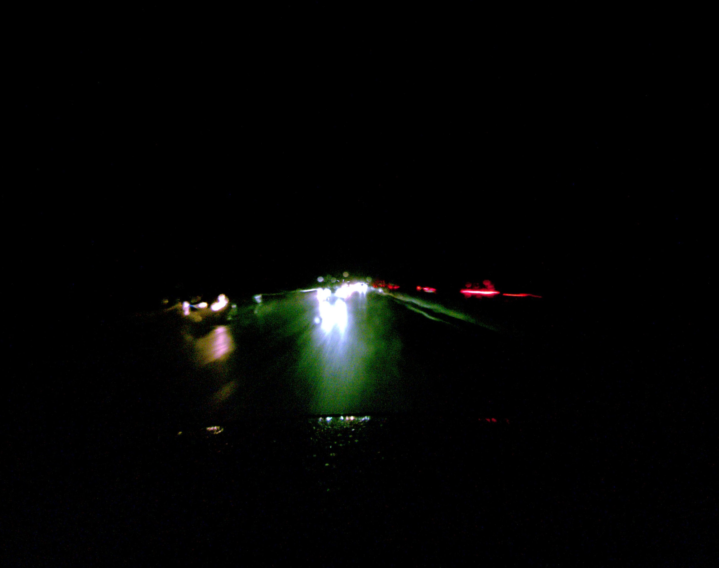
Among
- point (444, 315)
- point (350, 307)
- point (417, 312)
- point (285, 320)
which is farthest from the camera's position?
point (350, 307)

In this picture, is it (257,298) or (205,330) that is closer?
(205,330)

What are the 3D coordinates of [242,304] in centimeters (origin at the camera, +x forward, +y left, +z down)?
(1365, 638, 93)

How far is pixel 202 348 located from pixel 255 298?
831 centimetres

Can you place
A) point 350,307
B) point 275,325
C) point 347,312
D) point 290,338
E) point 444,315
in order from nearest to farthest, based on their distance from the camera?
1. point 290,338
2. point 444,315
3. point 275,325
4. point 347,312
5. point 350,307

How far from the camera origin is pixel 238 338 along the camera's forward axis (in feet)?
28.1

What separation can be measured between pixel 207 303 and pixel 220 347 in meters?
5.71

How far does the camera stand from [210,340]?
845 cm

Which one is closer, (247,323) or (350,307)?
(247,323)

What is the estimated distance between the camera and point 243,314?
13.9 m

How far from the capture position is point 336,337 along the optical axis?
8.10 m

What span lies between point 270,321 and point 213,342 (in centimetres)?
454

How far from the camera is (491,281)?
70.8 m

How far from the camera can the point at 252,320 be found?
12.8m

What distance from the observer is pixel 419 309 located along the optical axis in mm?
13921

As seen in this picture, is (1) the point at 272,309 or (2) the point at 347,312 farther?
(1) the point at 272,309

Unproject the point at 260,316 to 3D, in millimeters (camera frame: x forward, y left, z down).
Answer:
(14554, 5765, 1673)

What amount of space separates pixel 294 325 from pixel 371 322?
3347mm

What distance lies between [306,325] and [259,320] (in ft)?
10.9

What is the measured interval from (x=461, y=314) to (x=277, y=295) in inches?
1607

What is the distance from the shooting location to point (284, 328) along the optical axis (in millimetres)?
10074

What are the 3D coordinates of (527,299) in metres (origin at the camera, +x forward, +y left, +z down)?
(18.29, -12.04, 0.88)

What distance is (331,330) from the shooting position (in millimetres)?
9307
